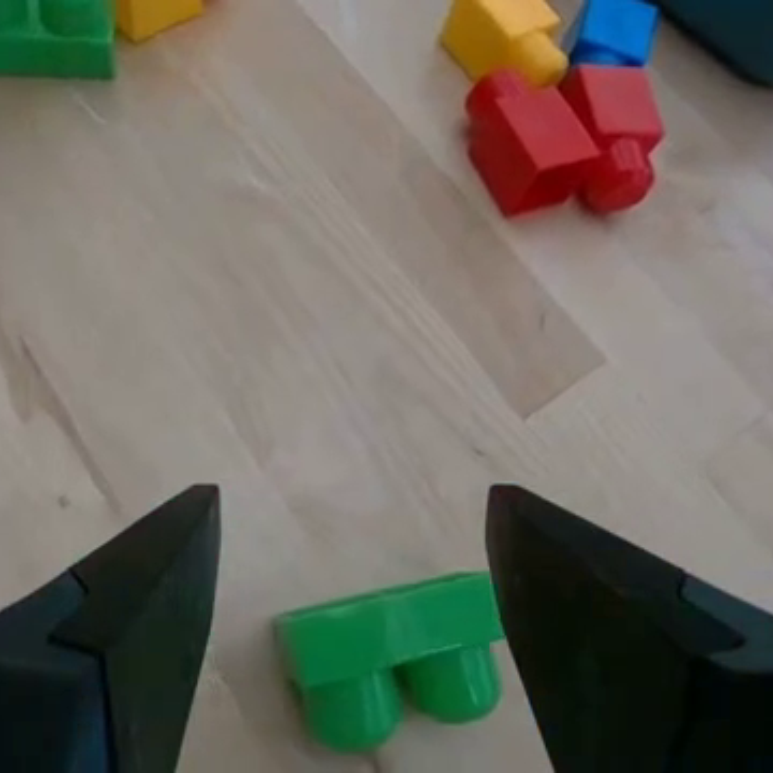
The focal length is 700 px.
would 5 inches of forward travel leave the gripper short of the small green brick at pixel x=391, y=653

nope

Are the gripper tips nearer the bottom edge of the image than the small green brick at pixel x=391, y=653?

Nope.

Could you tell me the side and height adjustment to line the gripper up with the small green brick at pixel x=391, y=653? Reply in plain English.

0.7 inches to the right and 3.1 inches down in the gripper frame.

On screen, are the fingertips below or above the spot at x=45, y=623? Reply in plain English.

The fingertips appear above the spot at x=45, y=623 in the picture.

